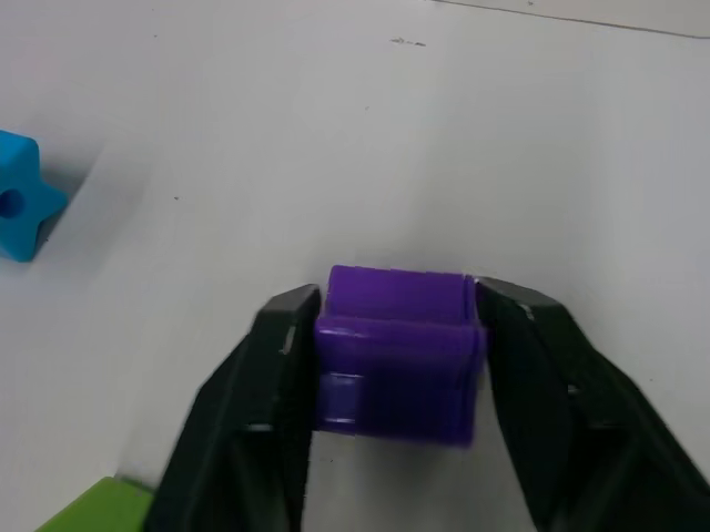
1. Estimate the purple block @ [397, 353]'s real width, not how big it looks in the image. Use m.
0.029 metres
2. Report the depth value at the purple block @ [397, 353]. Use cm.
7.6 centimetres
